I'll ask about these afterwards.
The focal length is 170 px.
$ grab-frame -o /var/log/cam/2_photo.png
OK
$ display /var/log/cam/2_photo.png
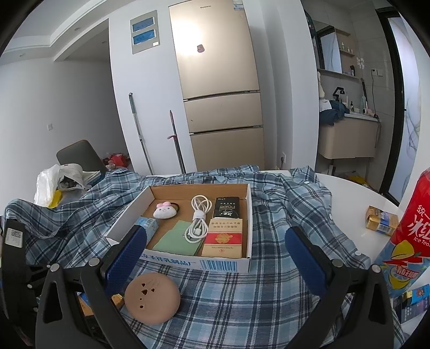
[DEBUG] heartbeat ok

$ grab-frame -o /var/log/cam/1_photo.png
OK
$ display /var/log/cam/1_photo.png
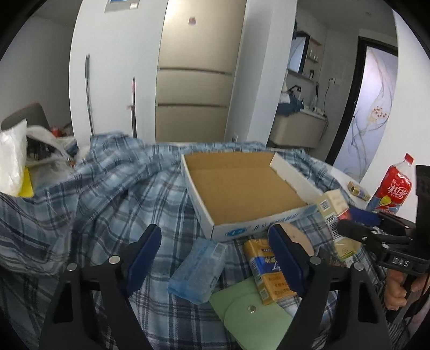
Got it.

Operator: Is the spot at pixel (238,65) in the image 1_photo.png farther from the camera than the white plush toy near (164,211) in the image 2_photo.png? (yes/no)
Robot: yes
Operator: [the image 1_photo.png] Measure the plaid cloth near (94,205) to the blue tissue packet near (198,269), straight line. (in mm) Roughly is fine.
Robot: 179 millimetres
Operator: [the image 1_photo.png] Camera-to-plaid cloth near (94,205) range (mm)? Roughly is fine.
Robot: 199 millimetres
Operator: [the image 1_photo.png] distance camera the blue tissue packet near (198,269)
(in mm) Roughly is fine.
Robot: 152 millimetres
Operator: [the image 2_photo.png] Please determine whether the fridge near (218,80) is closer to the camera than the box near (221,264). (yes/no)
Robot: no
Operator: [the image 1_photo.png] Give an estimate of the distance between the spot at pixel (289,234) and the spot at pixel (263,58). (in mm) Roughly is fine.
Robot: 1347 millimetres
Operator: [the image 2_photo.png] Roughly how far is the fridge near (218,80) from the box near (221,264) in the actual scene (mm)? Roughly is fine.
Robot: 1060 millimetres
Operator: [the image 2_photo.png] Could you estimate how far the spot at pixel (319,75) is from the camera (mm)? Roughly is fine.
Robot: 900 millimetres
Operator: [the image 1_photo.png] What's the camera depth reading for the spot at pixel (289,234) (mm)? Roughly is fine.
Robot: 214 millimetres
